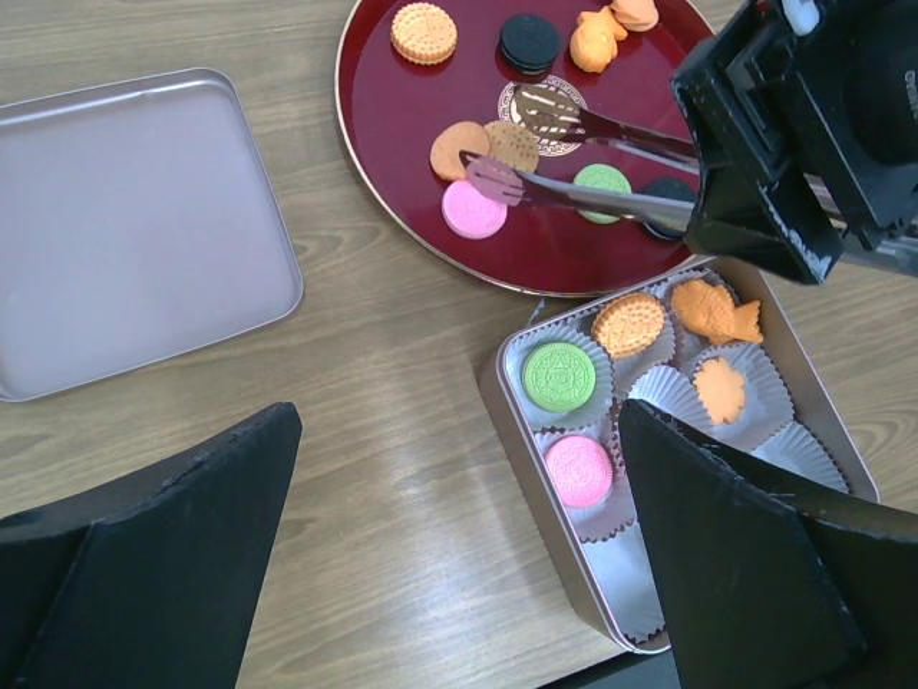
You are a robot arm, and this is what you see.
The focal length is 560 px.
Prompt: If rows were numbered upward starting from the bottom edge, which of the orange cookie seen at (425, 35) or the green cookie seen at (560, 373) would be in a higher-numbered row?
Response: the orange cookie

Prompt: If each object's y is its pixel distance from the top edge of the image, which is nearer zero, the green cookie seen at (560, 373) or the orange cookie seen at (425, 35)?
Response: the orange cookie

